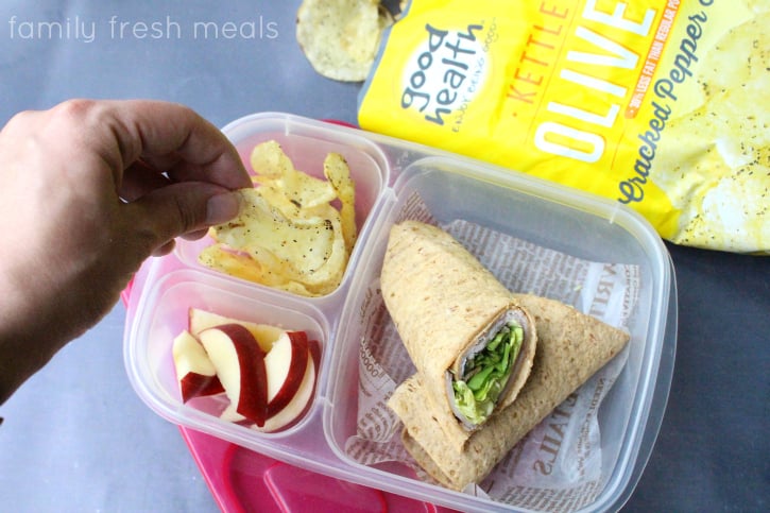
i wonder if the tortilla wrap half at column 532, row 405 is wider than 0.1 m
No
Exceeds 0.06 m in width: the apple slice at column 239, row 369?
No
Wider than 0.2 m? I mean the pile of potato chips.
No
